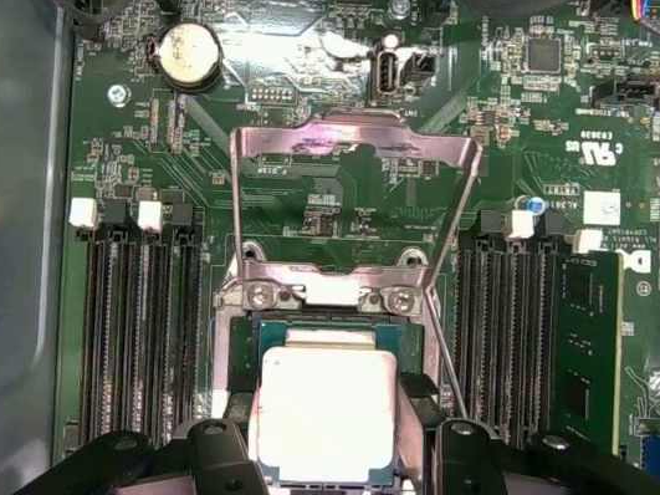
**Question:** Taking image rows numbered from the top, is the row of the coin battery near 189,54 minus the row of the cpu negative or positive?
Options: negative | positive
**Answer:** negative

**Question:** Should I tell a person facing the camera to turn to their right from the coin battery near 189,54 to find the cpu?
Options: yes | no
**Answer:** no

**Question:** Does a band rising from the image's bottom edge touch the coin battery near 189,54 before it touches the cpu?
Options: no | yes
**Answer:** no

**Question:** To keep the coin battery near 189,54 from colliding with the cpu, which sideways direction in the image should it not be moved, left or right?
Options: left | right
**Answer:** right

